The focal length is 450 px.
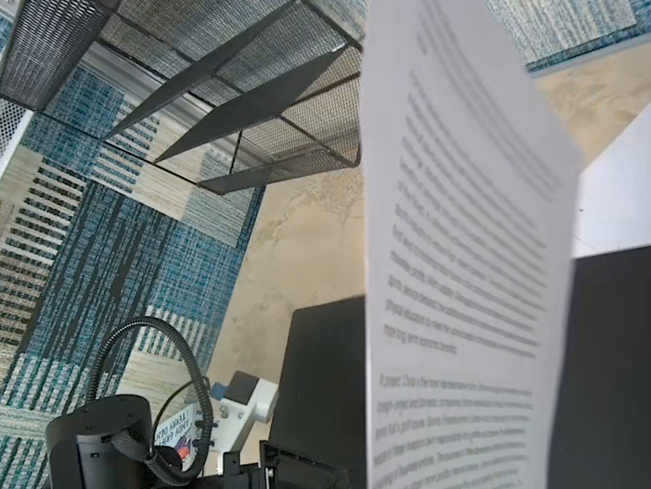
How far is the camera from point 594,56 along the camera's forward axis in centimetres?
40.8

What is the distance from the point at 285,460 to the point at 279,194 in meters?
0.49

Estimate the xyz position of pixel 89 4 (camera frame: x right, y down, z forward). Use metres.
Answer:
(-0.184, -0.177, 0.394)

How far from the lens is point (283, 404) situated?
0.56m

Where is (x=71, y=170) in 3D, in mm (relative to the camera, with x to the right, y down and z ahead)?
(-372, -100, 725)

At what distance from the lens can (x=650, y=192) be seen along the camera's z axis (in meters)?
0.32

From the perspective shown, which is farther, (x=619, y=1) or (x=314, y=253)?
(x=314, y=253)

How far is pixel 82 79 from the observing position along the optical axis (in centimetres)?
74.4

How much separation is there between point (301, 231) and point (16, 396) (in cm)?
45.1

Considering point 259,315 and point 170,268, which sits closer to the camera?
point 259,315

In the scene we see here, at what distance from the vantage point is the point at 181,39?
0.65 metres

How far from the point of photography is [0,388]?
657mm

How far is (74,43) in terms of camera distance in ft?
1.49

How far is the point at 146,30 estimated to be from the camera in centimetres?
64.9

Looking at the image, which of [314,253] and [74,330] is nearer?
[314,253]

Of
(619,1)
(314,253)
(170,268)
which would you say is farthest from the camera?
(170,268)

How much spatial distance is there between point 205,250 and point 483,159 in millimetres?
757

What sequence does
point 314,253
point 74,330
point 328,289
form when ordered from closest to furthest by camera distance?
point 328,289
point 314,253
point 74,330

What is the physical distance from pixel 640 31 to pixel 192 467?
0.53 metres

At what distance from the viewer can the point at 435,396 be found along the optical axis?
107mm

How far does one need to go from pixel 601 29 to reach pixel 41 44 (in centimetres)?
51.8

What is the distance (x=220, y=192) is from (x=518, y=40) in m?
0.46

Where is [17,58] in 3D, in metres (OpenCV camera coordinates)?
(-0.290, -0.164, 0.477)
